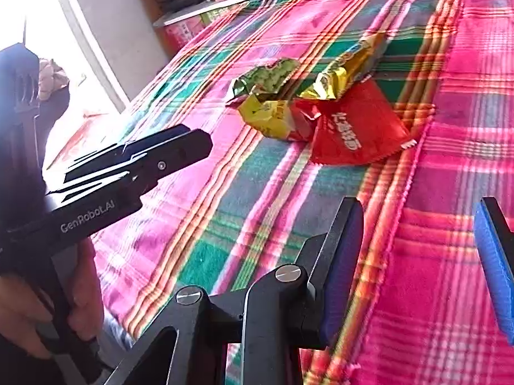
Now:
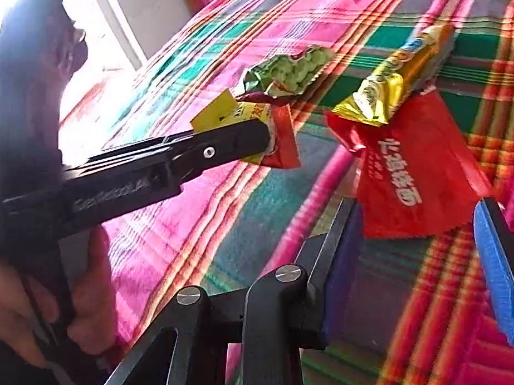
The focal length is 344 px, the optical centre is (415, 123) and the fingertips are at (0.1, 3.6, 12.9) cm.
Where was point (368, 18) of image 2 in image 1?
[324, 37]
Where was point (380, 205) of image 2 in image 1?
[332, 149]
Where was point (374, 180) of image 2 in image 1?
[328, 134]
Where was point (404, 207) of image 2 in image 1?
[349, 150]
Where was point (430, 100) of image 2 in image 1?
[368, 85]
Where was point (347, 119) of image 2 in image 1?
[309, 99]
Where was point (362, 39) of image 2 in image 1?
[320, 53]
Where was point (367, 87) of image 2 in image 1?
[321, 77]
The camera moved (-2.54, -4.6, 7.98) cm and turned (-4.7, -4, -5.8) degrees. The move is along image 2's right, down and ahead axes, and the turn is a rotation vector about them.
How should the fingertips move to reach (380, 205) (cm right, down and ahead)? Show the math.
In image 1: (332, 149)
Lens distortion: small
Corrected for the turn = (332, 149) rotated by (4.7, 4, 5.8) degrees = (356, 113)
Disparity in y = 113 - 205 = -92 px
Pixels from centre = 113 - 123 = -10 px
Depth = (focal length * move down - pixels from centre * move ahead) / disparity = (344 * (-4.6) - (-10) * 7.98) / (-92) = (-1582.4 - (-79.8)) / (-92) = -1502.6 / (-92) = 16.3 cm
Right of the camera = (x - centre x) * depth / focal length = (380 - 415) * 16.3 / 344 = -1.7 cm
Down from the camera = (y - centre y) * depth / focal length = (205 - 123) * 16.3 / 344 = 3.9 cm
From the fingertips = (right, down, depth) - fingertips = (-1.7, 3.9, 16.3) - (0.1, 3.6, 12.9) = (-1.8, 0.3, 3.4) cm
Between the fingers? no
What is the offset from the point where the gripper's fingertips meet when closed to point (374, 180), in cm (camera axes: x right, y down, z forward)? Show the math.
In image 1: (328, 134)
Lens distortion: small
Corrected for the turn = (328, 134) rotated by (4.7, 4, 5.8) degrees = (354, 98)
Disparity in y = 98 - 180 = -82 px
Pixels from centre = 98 - 123 = -25 px
Depth = (focal length * move down - pixels from centre * move ahead) / disparity = (344 * (-4.6) - (-25) * 7.98) / (-82) = (-1582.4 - (-199.5)) / (-82) = -1382.9 / (-82) = 16.9 cm
Right of the camera = (x - centre x) * depth / focal length = (374 - 415) * 16.9 / 344 = -2.0 cm
Down from the camera = (y - centre y) * depth / focal length = (180 - 123) * 16.9 / 344 = 2.8 cm
From the fingertips = (right, down, depth) - fingertips = (-2.0, 2.8, 16.9) - (0.1, 3.6, 12.9) = (-2.1, -0.8, 4.0) cm
Between the fingers? no
